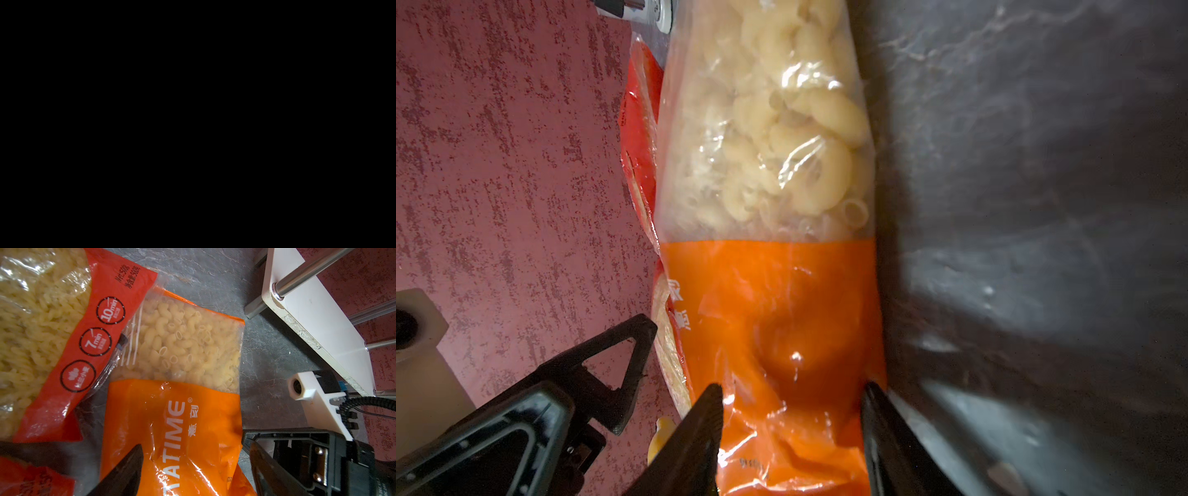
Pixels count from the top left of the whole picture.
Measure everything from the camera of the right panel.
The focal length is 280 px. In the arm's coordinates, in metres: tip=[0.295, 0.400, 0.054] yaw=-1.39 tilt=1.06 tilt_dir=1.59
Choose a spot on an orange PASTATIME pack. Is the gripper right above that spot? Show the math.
Orange PASTATIME pack: at (768, 291)
Going straight down, the gripper lands at: (783, 400)
Offset right in the picture ≈ -0.011 m
Offset up in the picture ≈ 0.033 m
Picture right, in the arm's axes = (cos(yaw), sin(yaw)) = (cos(-1.39), sin(-1.39)) = (0.180, -0.984)
Picture up, in the arm's axes = (-sin(yaw), cos(yaw)) = (0.984, 0.180)
Move = offset right × picture right + offset up × picture up = -0.011 × (0.180, -0.984) + 0.033 × (0.984, 0.180) = (0.030, 0.017) m
New position = tip + move = (0.295, 0.400) + (0.030, 0.017) = (0.325, 0.417) m
Length of the move = √(0.030² + 0.017²) = 0.034 m
Lined up (within 0.02 m)? 0.034 ≥ 0.02, so no
